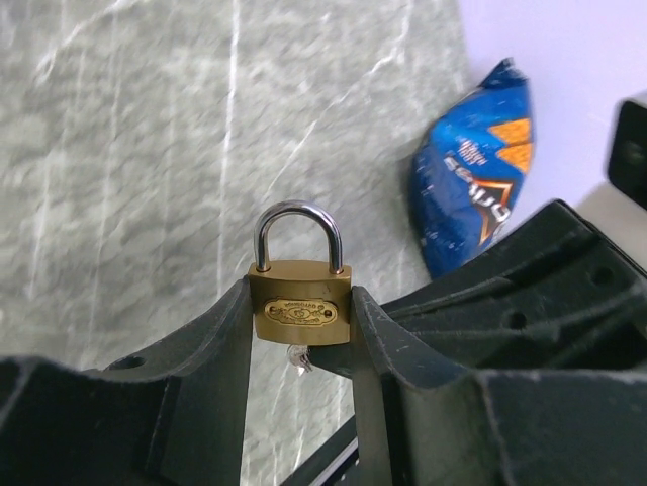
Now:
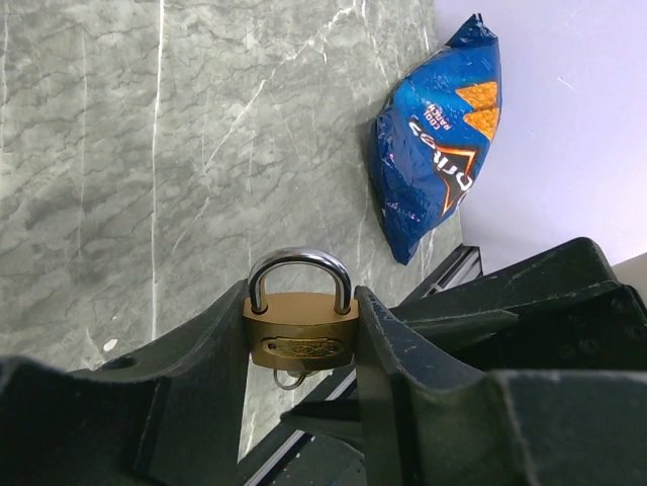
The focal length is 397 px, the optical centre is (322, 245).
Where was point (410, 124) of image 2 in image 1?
[446, 159]
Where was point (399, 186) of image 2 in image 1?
[438, 216]
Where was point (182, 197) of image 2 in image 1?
[245, 222]
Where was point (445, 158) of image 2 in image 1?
[481, 190]
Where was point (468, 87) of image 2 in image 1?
[501, 124]
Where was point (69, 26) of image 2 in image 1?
[163, 80]
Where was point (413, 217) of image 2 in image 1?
[452, 246]
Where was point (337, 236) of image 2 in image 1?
[379, 263]
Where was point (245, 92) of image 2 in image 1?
[299, 131]
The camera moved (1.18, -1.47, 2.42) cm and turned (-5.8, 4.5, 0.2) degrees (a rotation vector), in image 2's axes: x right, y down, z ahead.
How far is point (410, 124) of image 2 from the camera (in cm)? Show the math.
In image 1: (446, 159)
Lens distortion: small
Without the rotation = (446, 159) rotated by (5.8, -4.5, -0.2) degrees = (415, 118)
Parallax in y = 118 - 124 = -6 px, too small to triangulate
Depth ≈ 44.7 cm
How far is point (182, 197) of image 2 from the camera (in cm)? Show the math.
In image 1: (245, 222)
Lens distortion: small
Without the rotation = (245, 222) rotated by (5.8, -4.5, -0.2) degrees = (211, 181)
Parallax in x = 211 - 182 = 29 px
Pixels from centre = 211 - 322 = -111 px
Depth = (focal length * move right - pixels from centre * move ahead) / parallax = (397 * 1.18 - (-111) * 2.42) / 29 = (468.46 - (-268.62)) / 29 = 737.08 / 29 = 25.4 cm
